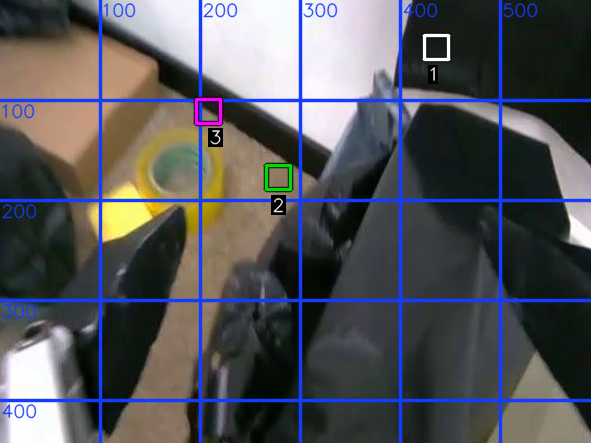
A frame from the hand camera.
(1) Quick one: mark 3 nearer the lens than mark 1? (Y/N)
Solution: N
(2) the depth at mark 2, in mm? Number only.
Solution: 583
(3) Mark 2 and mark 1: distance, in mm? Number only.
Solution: 290
